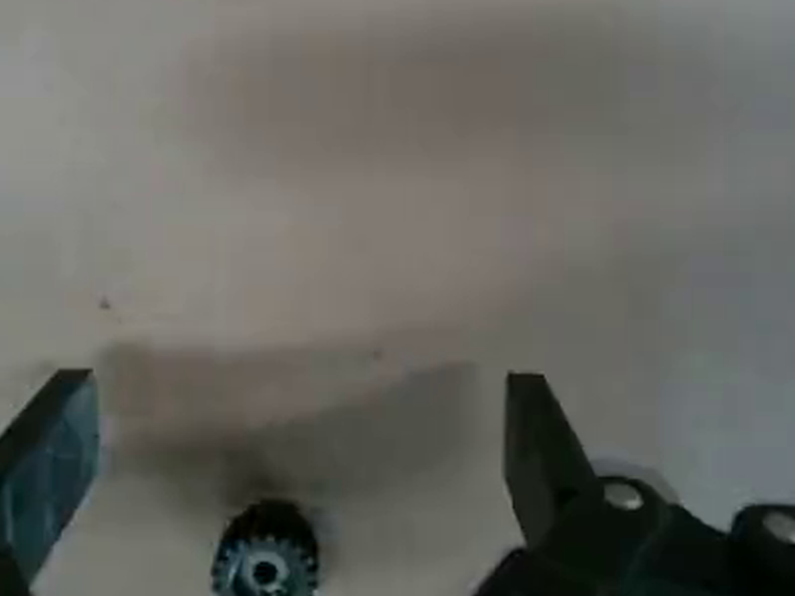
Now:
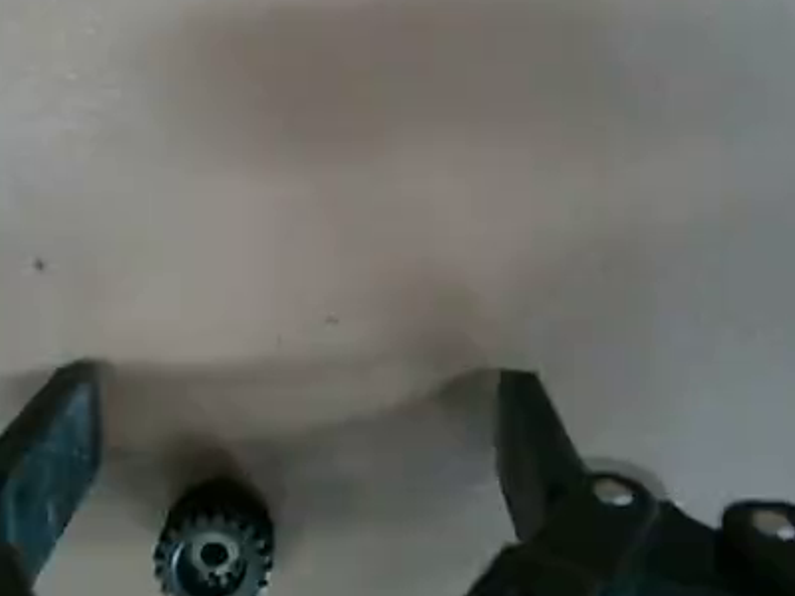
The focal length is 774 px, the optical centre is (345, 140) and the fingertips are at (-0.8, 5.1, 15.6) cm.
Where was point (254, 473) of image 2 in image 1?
[299, 495]
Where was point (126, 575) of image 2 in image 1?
[184, 589]
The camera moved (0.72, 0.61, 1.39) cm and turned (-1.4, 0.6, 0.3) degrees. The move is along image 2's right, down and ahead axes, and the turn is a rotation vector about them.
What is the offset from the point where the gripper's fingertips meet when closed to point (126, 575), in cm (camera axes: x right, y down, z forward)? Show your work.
Match in image 1: (184, 589)
Lens distortion: small
Without the rotation = (184, 589) rotated by (1.4, -0.6, -0.3) degrees = (180, 566)
Shift in x = 180 − 126 = 54 px
Pixels from centre = 180 − 345 = -165 px
Depth = (focal length × move right − pixels from centre × move ahead) ÷ shift = (774 × 0.72 − (-165) × 1.39) ÷ 54 = (557.28 − (-229.35)) ÷ 54 = 786.63 ÷ 54 = 14.6 cm
Right of the camera = (x − centre x) × depth ÷ focal length = (126 − 345) × 14.6 ÷ 774 = -4.1 cm
Down from the camera = (y − centre y) × depth ÷ focal length = (575 − 140) × 14.6 ÷ 774 = 8.2 cm
Offset = (right, down, depth) − fingertips = (-4.1, 8.2, 14.6) − (-0.8, 5.1, 15.6) = (-3.3, 3.1, -1.0) cm
Between the fingers? no
